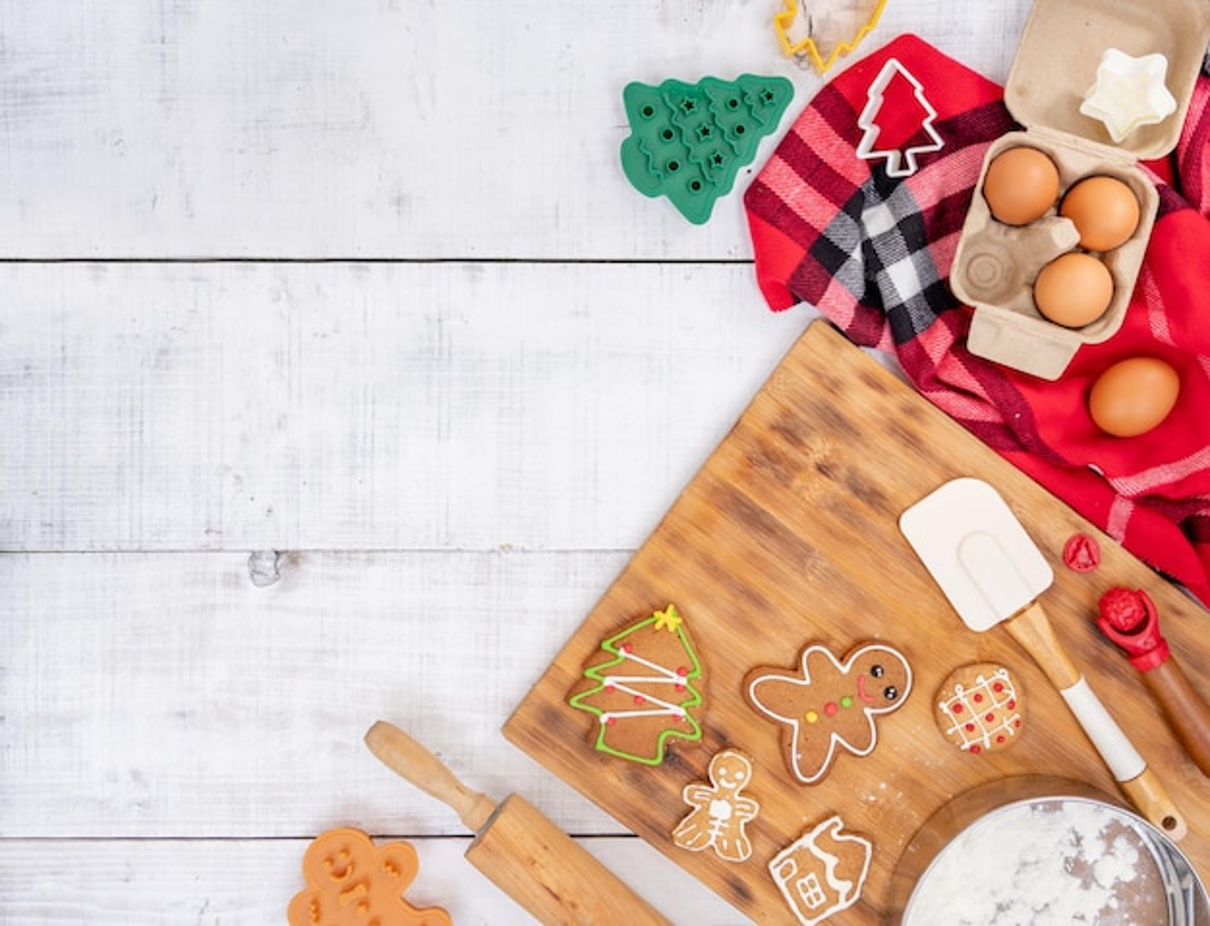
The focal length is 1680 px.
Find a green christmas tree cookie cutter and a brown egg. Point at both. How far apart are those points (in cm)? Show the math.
Green christmas tree cookie cutter: at (698, 136), depth ≈ 103.0 cm
Brown egg: at (1133, 397), depth ≈ 100.6 cm
Gap across the image ≈ 30.5 cm
Depth gap = 103.0 - 100.6 = 2.4 cm
Total distance = sqrt(gap across the image^2 + depth gap^2) = sqrt(30.5^2 + 2.4^2) = 30.6 cm
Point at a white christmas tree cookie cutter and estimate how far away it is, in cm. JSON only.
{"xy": [874, 128], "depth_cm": 103.1}
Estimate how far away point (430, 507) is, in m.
1.07
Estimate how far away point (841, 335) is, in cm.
104.1
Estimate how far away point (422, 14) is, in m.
1.05
